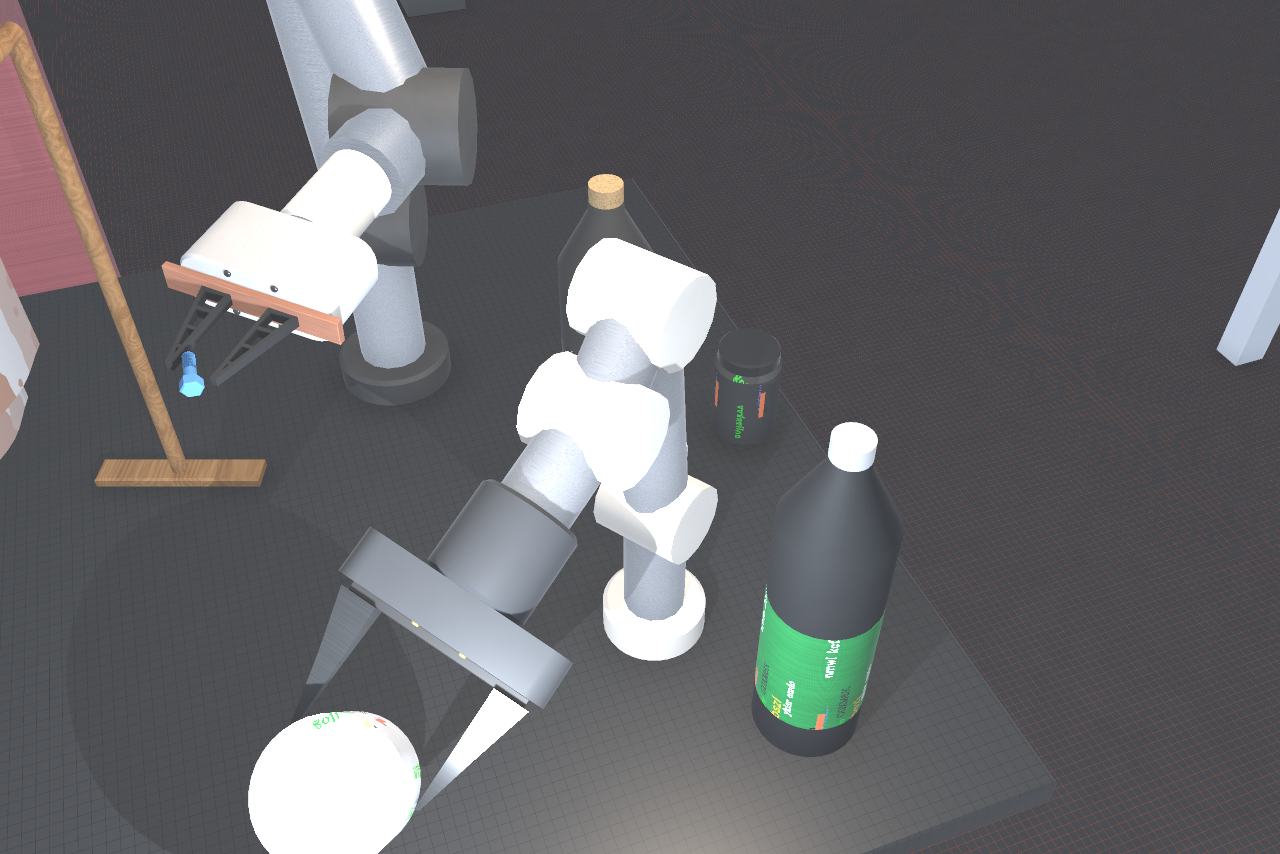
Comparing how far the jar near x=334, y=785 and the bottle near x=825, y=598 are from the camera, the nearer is the jar.
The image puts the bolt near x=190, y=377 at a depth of 27.3 inches.
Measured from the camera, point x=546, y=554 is 27.4 inches away.
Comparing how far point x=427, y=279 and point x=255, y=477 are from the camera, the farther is point x=427, y=279.
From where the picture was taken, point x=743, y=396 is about 44.3 inches away.
